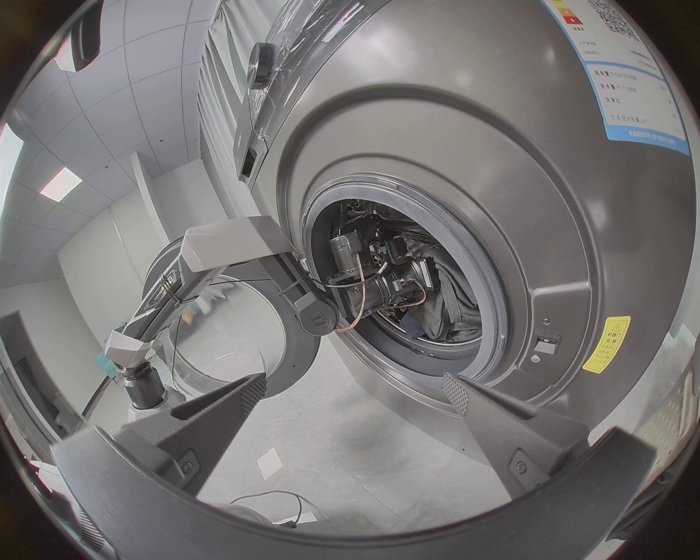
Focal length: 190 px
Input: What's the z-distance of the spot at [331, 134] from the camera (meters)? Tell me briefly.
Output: From the lens, the spot at [331, 134] is about 0.153 m away.
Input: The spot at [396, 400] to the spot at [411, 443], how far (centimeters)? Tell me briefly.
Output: Between the spot at [396, 400] and the spot at [411, 443], the distance is 16.0 cm.
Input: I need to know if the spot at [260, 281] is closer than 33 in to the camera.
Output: yes
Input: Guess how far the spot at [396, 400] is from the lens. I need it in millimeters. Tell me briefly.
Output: The distance between the lens and the spot at [396, 400] is 433 mm.
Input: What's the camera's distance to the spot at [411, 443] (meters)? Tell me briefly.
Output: The distance from the camera to the spot at [411, 443] is 0.417 m.
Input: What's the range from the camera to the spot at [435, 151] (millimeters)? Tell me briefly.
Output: The spot at [435, 151] sits 103 mm from the camera.
